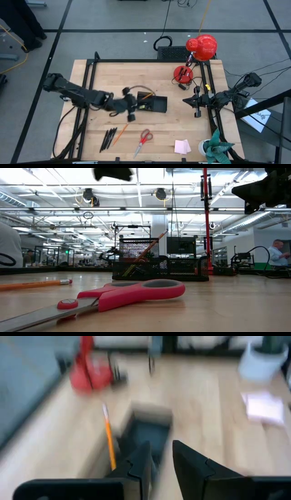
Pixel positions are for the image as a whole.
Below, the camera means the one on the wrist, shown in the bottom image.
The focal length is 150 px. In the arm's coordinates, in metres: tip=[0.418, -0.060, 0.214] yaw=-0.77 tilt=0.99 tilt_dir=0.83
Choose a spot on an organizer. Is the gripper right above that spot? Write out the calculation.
Organizer: pixel (147, 429)
Going straight down, the gripper lands at: (157, 497)
Gap right in the picture ≈ -0.018 m
Gap up in the picture ≈ 0.154 m
Picture right, in the arm's axes = (cos(yaw), sin(yaw)) = (cos(-0.77), sin(-0.77)) = (0.718, -0.696)
Picture up, in the arm's axes = (-sin(yaw), cos(yaw)) = (0.696, 0.718)
Move = gap right · picture right + gap up · picture up = -0.018 · (0.718, -0.696) + 0.154 · (0.696, 0.718) = (0.094, 0.123) m
Goal = tip + move = (0.418, -0.060) + (0.094, 0.123) = (0.512, 0.063) m
Distance to move = √(0.094² + 0.123²) = 0.155 m
Lined up (within 0.02 m)? 0.155 ≥ 0.02, so no
